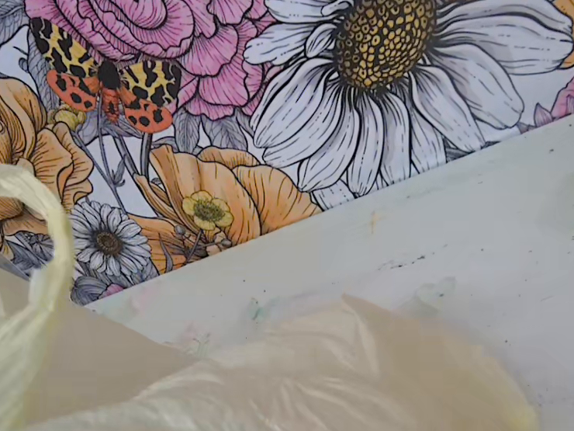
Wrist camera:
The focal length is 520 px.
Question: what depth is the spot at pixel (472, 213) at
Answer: around 480 mm

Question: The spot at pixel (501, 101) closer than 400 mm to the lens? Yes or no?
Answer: no

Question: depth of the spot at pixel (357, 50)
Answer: around 544 mm

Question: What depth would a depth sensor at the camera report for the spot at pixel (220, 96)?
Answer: around 598 mm

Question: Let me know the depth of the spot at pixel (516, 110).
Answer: around 549 mm

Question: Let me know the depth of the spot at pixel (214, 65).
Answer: around 581 mm

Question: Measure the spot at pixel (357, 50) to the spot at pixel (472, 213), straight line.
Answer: around 185 mm

